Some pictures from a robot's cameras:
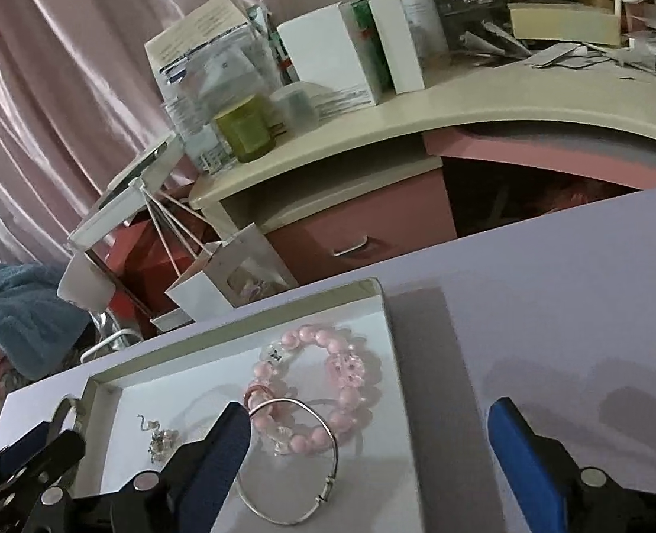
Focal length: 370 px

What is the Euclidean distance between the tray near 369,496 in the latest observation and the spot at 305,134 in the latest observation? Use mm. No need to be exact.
I'd say 532 millimetres.
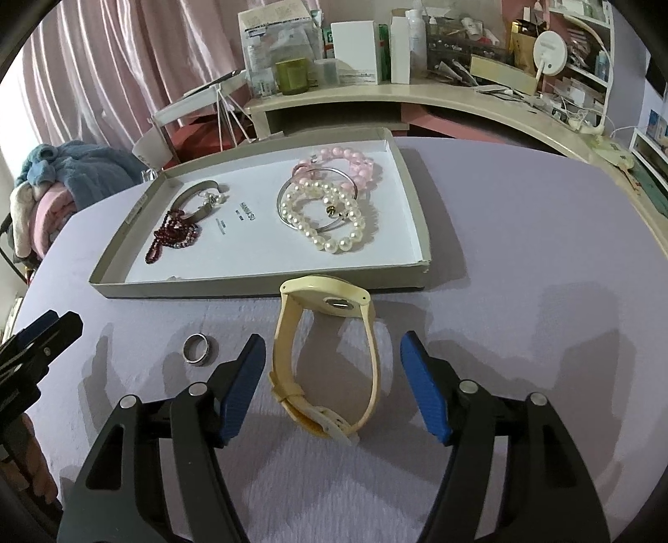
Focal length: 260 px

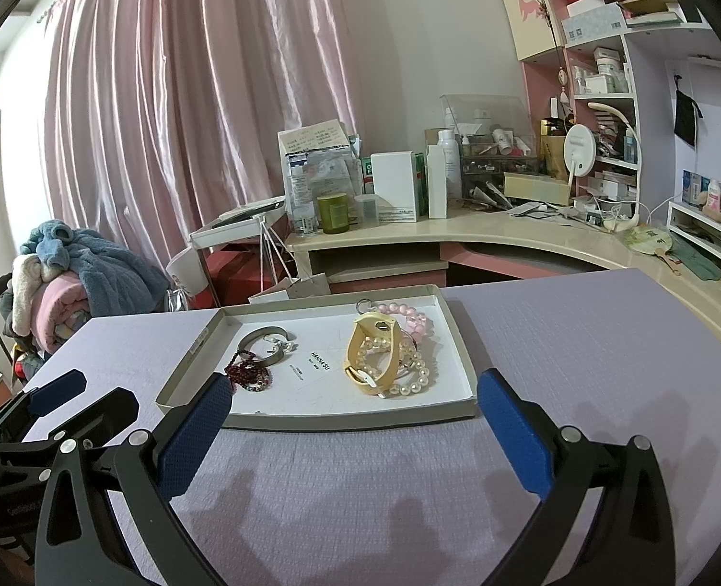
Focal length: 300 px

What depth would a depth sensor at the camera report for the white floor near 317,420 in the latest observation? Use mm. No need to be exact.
210 millimetres.
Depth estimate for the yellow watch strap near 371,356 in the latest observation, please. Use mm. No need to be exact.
That's 299 millimetres.
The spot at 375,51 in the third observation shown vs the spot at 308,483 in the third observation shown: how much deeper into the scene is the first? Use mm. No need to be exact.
Around 596 millimetres, I think.
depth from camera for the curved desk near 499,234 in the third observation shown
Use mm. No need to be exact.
About 614 millimetres.
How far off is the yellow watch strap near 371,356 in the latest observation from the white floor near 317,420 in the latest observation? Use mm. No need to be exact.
Straight line: 105 millimetres.
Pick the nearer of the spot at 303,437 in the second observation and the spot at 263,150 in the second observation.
The spot at 303,437 in the second observation is closer.
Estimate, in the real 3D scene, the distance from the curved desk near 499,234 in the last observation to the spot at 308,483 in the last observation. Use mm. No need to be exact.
About 623 millimetres.
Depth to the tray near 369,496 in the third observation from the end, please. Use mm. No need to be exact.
It's roughly 149 millimetres from the lens.
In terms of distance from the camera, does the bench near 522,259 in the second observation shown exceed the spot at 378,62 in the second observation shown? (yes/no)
No.
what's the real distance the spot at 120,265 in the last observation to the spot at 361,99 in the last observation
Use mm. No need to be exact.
~1082 millimetres
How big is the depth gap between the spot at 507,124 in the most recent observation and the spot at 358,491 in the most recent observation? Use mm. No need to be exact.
682 millimetres farther.
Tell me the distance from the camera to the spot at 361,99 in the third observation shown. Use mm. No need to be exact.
Approximately 810 millimetres.
